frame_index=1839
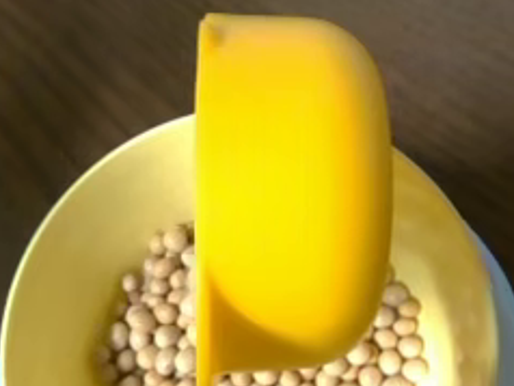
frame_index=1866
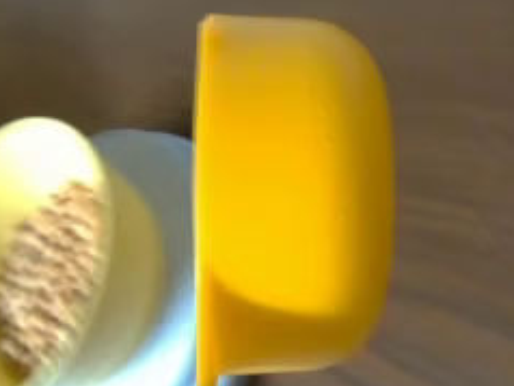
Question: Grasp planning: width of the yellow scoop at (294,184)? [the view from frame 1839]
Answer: about 0.030 metres

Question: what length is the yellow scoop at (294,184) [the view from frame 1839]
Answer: about 0.057 metres

